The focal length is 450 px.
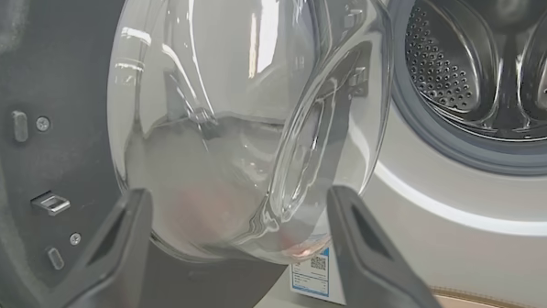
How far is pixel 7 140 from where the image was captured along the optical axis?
7.17 inches

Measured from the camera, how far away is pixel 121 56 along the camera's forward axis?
201 millimetres

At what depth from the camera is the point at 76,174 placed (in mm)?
209

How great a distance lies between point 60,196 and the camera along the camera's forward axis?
0.207 meters

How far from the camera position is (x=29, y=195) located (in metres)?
0.195

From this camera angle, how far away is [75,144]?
0.205m

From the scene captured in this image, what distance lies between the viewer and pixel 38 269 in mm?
206

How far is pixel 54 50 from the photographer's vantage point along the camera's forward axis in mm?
187
